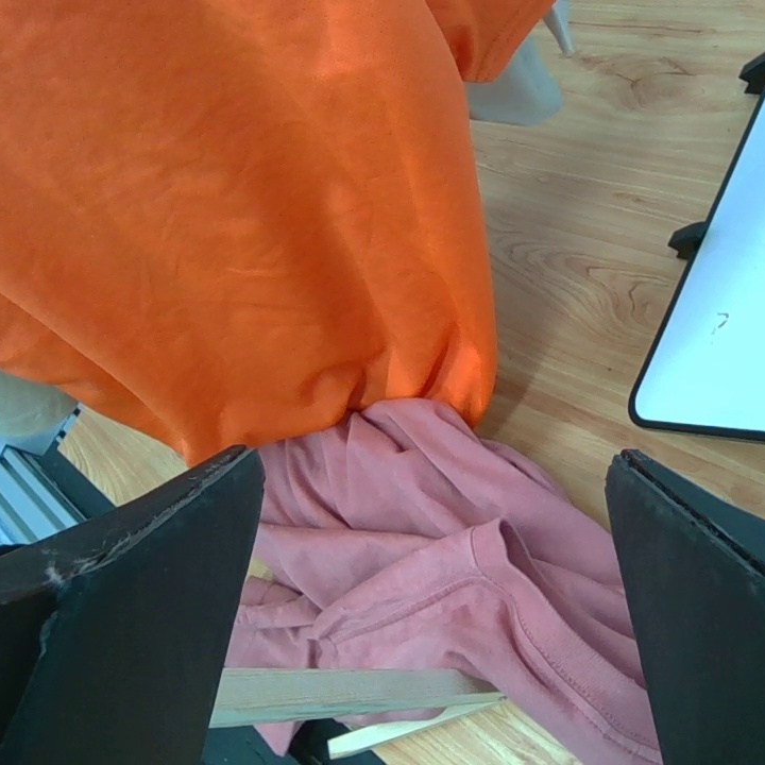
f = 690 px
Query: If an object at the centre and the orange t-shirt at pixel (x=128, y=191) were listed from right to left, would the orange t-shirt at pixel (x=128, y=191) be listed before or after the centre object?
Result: after
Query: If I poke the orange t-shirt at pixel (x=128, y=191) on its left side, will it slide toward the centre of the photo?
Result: yes
